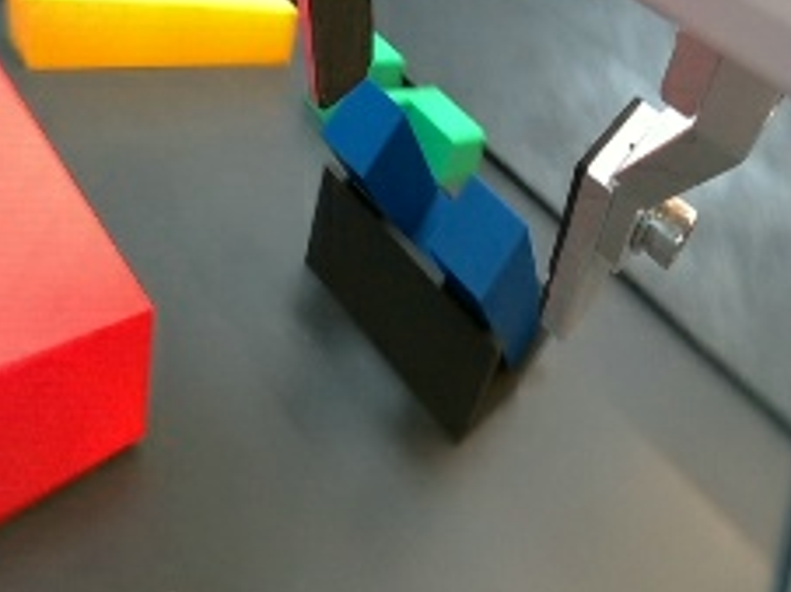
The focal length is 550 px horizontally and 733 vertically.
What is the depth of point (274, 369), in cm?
25.7
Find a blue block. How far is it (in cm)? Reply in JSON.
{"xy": [372, 134], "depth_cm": 24.8}
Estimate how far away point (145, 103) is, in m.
0.361
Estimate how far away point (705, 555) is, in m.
0.278
